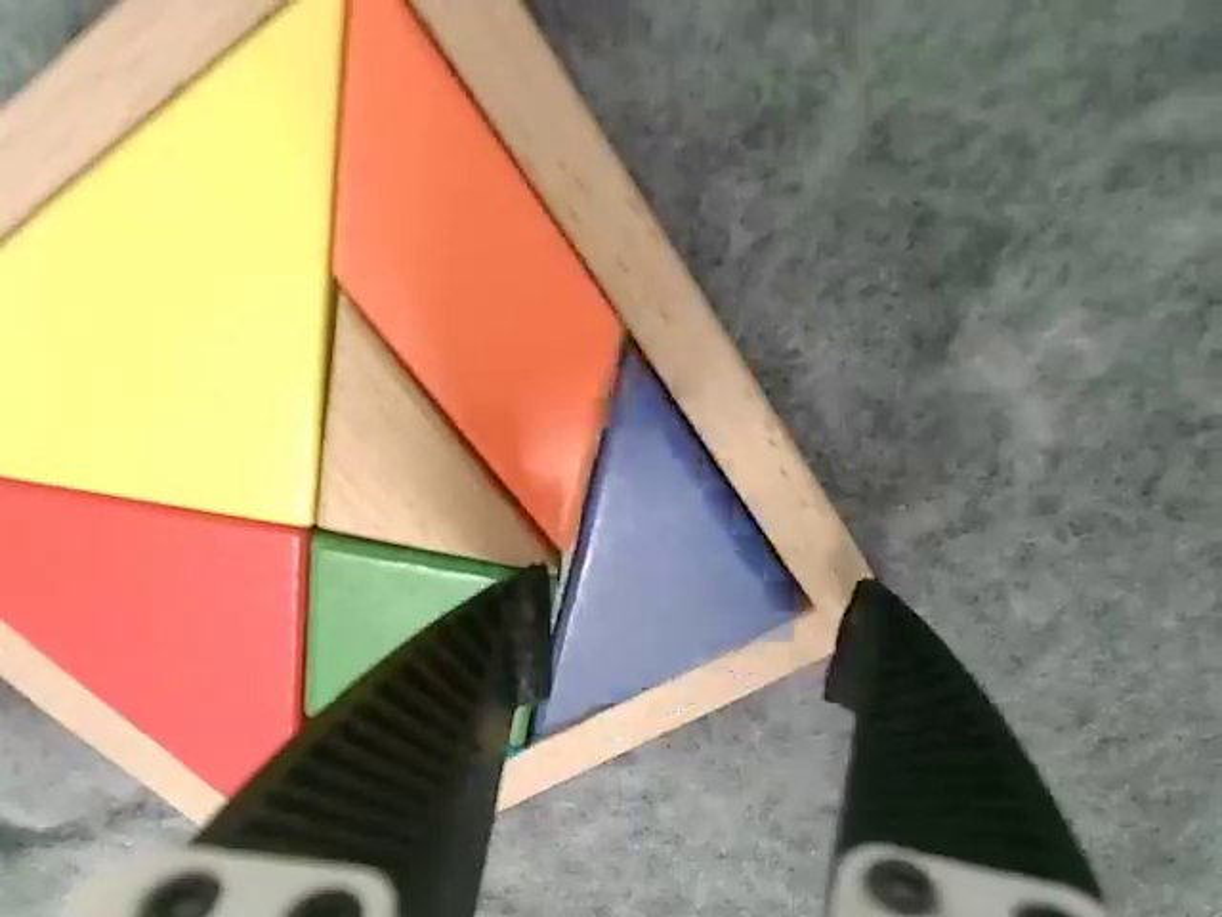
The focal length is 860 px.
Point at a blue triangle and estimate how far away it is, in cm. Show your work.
Position in the image: (676, 577)
Opposite edges: (578, 540), (801, 596)
Size in pixels = √((801 - 578)² + (596 - 540)²) = 230 px
Real size ≈ 3.4 cm
Depth = focal length × real size / size in pixels = 860 × 3.4 / 230 = 12.7 cm
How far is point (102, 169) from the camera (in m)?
0.10
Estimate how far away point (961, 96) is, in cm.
10.2
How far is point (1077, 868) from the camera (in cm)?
7.7
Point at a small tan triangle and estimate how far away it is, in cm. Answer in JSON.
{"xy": [405, 482], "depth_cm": 11.5}
